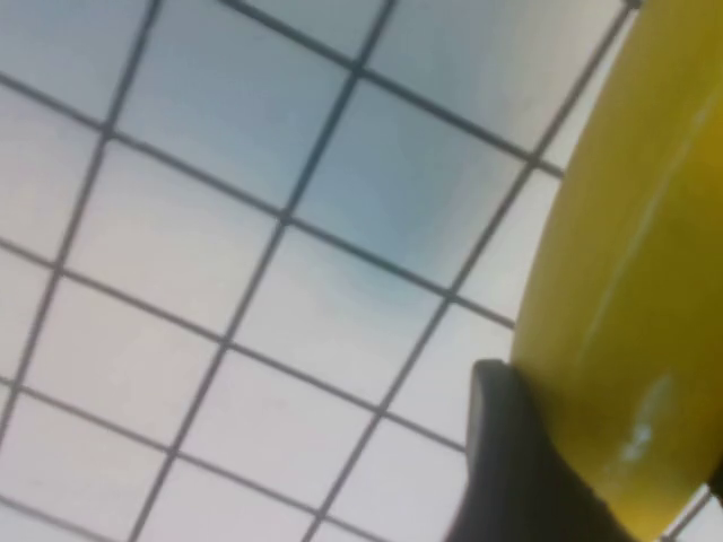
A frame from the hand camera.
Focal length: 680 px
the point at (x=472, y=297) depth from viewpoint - 7.3 inches
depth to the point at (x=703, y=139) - 3.2 inches
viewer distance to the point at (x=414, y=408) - 7.7 inches
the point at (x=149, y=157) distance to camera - 6.8 inches
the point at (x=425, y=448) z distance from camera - 7.9 inches
